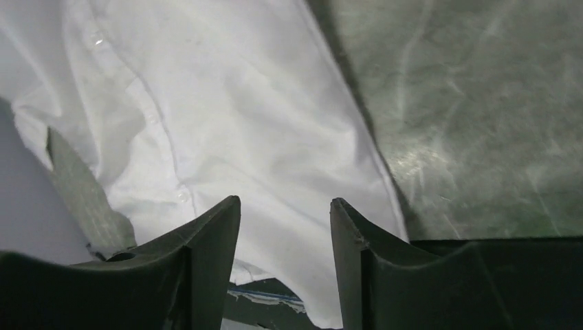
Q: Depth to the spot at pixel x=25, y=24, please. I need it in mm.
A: 299 millimetres
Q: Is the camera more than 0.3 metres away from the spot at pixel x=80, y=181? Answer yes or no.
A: yes
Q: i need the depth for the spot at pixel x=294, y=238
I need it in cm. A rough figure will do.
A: 24 centimetres
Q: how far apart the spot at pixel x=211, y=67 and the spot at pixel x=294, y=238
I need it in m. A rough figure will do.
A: 0.15 metres
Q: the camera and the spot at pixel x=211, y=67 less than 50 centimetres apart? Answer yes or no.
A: yes
